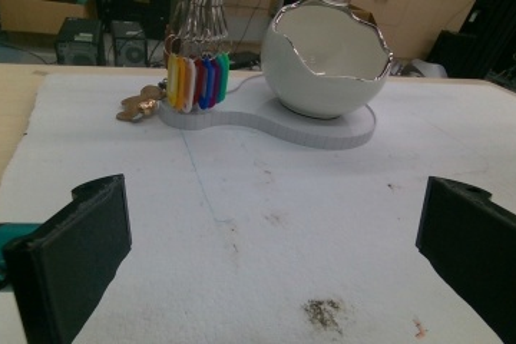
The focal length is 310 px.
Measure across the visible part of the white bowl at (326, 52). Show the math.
Real size ≈ 12.4 cm
Opposite edges: (269, 24), (374, 95)
Size in the image = √((374 − 269)² + (95 − 24)²) = 127 px
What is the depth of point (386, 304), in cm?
18.1
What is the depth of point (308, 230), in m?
0.220
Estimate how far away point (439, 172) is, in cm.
31.4
